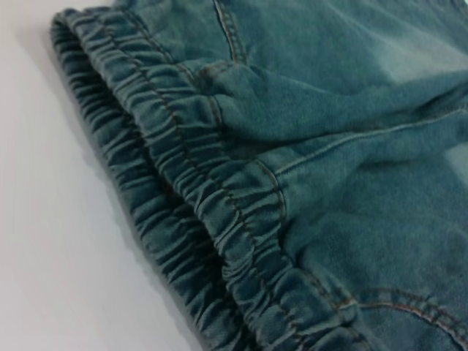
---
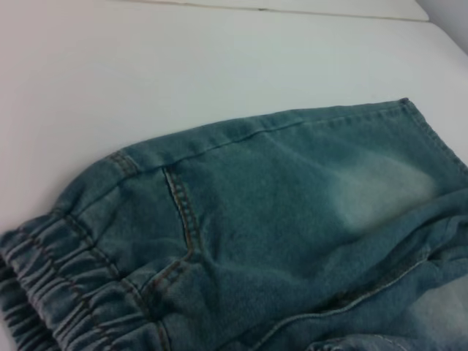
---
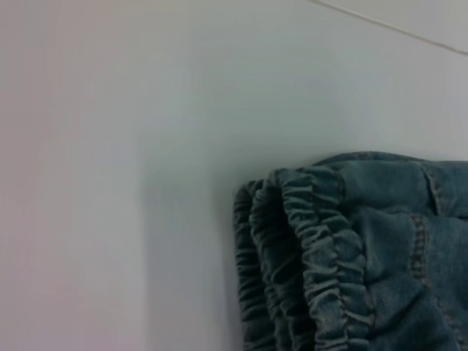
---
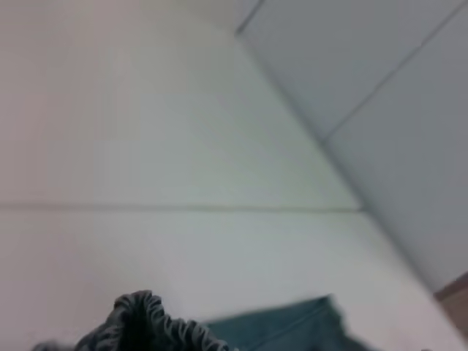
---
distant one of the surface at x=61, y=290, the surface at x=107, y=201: The surface at x=107, y=201.
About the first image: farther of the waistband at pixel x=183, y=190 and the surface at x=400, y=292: The surface at x=400, y=292.
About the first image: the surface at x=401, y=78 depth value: 376 millimetres.
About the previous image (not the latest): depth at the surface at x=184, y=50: 271 millimetres.
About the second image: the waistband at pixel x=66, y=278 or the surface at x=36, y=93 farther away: The surface at x=36, y=93.
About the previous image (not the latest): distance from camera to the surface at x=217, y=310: 210 millimetres.
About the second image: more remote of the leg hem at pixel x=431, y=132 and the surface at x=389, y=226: The leg hem at pixel x=431, y=132.
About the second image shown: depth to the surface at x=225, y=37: 450 millimetres.
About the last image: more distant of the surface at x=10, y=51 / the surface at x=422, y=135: The surface at x=422, y=135.
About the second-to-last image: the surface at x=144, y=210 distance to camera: 215 millimetres.
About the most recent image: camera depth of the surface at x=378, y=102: 929 millimetres.
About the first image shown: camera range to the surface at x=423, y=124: 313 millimetres.
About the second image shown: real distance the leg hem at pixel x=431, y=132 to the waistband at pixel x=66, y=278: 474 millimetres.
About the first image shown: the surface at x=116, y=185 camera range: 208 millimetres.
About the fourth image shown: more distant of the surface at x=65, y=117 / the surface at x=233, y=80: The surface at x=233, y=80.
